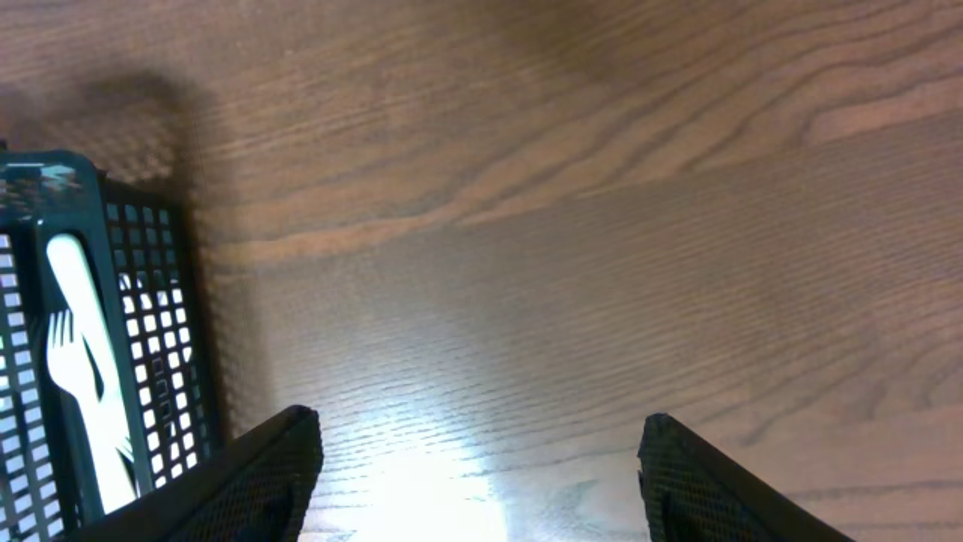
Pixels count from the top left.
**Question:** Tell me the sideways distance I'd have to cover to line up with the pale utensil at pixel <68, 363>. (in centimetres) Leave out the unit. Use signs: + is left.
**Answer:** +26.6

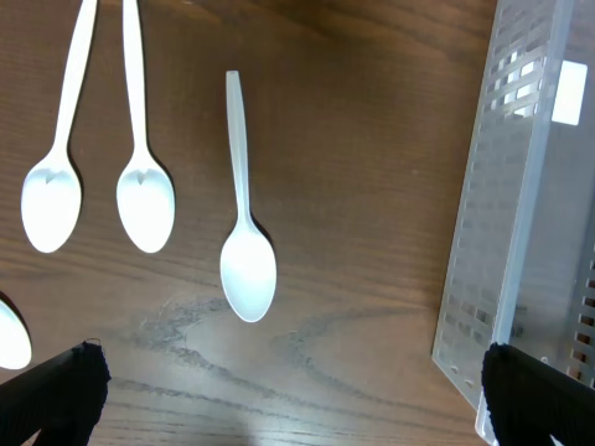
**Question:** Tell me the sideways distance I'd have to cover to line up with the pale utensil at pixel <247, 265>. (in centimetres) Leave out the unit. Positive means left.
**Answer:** +3.0

